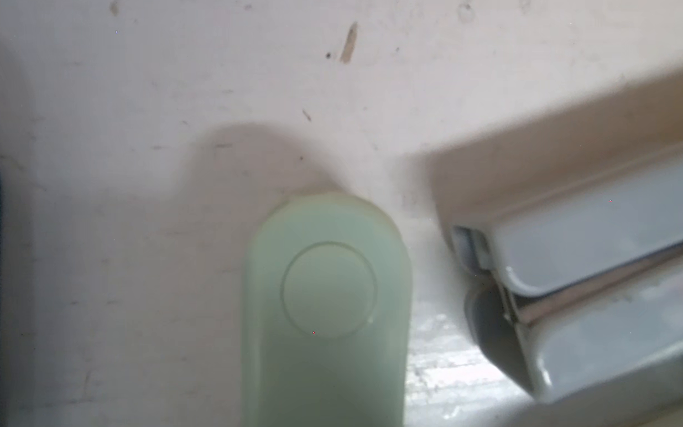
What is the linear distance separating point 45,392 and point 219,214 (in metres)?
0.058

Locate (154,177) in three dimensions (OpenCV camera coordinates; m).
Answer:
(-0.042, -0.007, 0.082)

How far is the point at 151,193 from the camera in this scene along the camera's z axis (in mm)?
83

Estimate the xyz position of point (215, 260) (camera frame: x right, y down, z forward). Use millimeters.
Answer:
(-30, 11, 86)

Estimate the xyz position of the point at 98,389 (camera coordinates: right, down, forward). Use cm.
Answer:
(-5.9, 4.0, 8.4)

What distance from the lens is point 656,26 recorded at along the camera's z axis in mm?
97

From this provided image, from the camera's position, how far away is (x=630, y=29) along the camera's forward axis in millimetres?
96

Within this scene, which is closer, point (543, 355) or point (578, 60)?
point (543, 355)

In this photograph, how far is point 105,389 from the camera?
3.30 inches

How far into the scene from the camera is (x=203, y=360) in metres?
0.087

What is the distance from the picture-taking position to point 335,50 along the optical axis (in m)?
0.086

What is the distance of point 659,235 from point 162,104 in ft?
0.343

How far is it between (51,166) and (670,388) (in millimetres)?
168

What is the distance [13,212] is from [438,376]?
0.108m

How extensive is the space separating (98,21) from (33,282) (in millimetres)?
56

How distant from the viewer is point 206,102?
83 millimetres

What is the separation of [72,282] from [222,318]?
0.035m

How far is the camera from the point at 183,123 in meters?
0.083

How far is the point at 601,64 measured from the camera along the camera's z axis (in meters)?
0.095
